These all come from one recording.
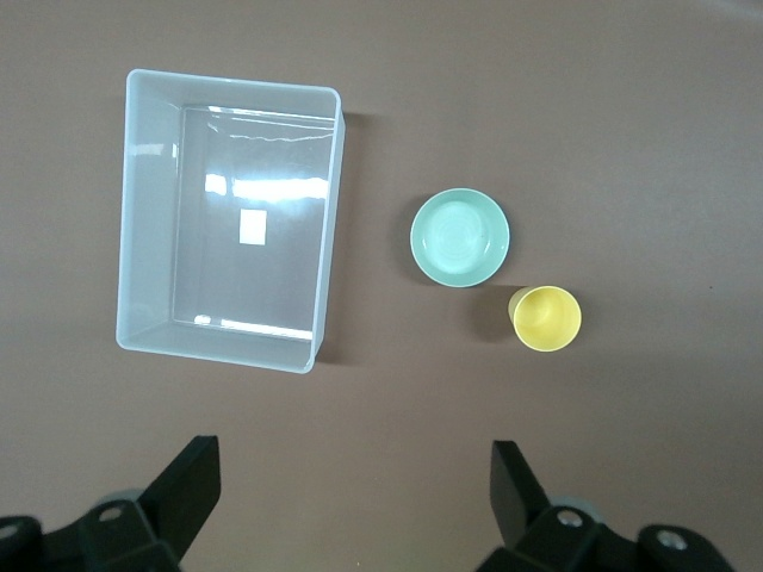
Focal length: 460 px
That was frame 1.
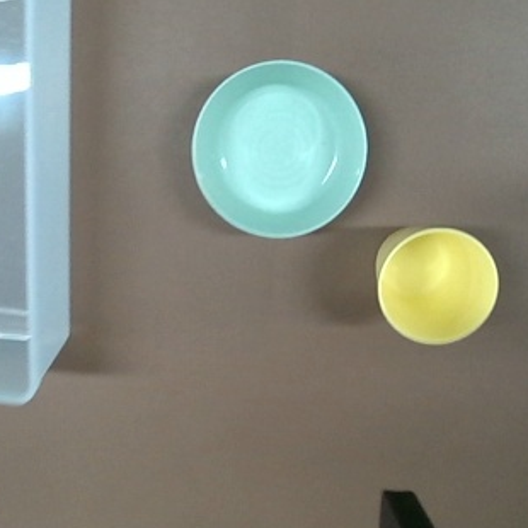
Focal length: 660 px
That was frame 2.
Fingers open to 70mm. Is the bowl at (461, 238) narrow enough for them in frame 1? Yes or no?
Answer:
no
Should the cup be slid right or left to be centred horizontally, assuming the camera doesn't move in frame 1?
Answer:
left
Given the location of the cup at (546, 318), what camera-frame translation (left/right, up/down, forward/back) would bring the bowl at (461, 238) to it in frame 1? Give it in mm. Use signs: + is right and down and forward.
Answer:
[+108, +104, -9]
